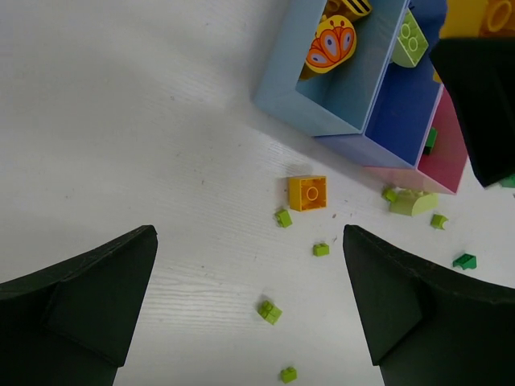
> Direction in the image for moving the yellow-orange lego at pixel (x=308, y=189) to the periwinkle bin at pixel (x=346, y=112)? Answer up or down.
Up
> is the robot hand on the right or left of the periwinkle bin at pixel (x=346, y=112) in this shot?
Left
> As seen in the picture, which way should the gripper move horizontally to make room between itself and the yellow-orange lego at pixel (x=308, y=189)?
Left
